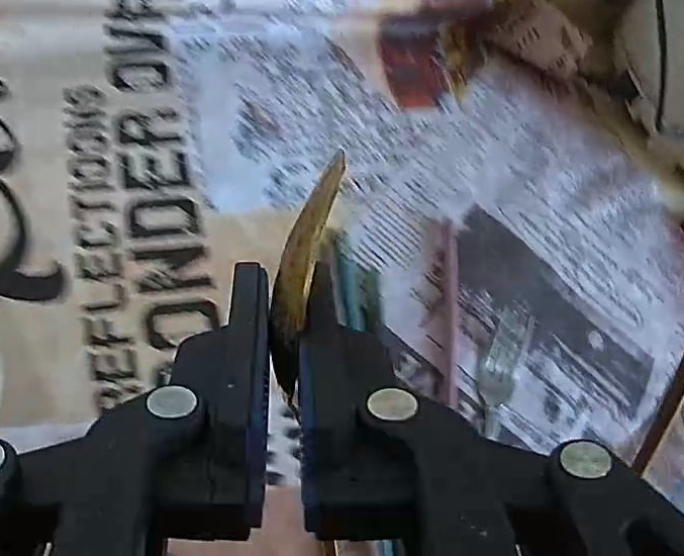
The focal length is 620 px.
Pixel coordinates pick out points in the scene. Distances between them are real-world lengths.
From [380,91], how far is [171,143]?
0.530 ft

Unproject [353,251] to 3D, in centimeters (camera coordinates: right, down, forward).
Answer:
(0.6, -1.6, 36.3)

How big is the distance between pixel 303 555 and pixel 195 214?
19.4 cm

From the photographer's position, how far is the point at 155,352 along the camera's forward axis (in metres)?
0.301

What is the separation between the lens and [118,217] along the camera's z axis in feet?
1.077

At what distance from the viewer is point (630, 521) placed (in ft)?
0.213

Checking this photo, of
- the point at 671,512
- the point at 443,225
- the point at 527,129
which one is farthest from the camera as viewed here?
the point at 527,129

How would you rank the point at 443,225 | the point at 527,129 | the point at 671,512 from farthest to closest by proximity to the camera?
the point at 527,129 → the point at 443,225 → the point at 671,512

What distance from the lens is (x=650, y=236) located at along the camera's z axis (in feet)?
1.460

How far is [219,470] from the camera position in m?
0.078

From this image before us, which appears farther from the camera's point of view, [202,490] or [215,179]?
[215,179]

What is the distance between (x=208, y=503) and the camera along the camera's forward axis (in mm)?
73

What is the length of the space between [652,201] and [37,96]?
1.526 ft

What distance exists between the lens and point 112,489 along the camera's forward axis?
0.068m

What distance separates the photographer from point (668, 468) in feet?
1.153

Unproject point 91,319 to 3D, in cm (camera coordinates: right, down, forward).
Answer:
(-12.5, 2.5, 29.8)

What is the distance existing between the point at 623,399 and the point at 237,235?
0.863 ft

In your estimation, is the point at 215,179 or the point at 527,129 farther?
the point at 527,129

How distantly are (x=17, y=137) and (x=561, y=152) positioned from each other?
1.284 feet

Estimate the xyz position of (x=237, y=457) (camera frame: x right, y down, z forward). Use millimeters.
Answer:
(-13, 24, 79)

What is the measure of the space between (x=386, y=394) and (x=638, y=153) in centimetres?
49.2

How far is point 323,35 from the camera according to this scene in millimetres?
448

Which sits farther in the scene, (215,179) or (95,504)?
(215,179)
